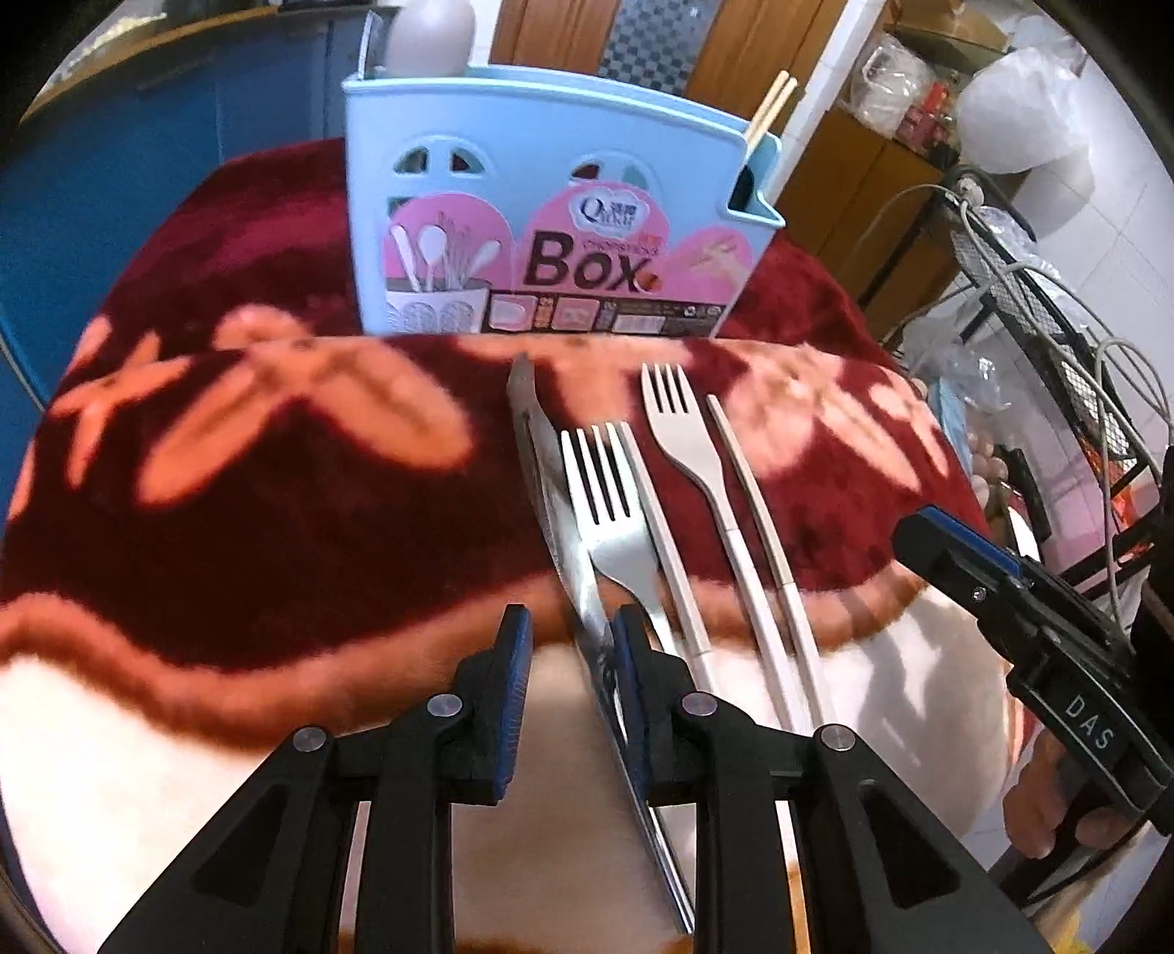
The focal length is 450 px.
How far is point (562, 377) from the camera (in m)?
0.180
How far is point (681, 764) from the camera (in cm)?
6.8
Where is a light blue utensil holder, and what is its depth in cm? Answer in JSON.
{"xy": [503, 137], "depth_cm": 11.2}
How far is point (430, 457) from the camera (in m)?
0.147
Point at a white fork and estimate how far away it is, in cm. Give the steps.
Position in the image: (617, 541)
Edges: (589, 552), (649, 535)
Apparent size = √((649 − 589)² + (552 − 535)²) = 62 px
Physical size ≈ 2.1 cm
Depth = focal length × physical size / apparent size = 450 × 2.1 / 62 = 15.2 cm
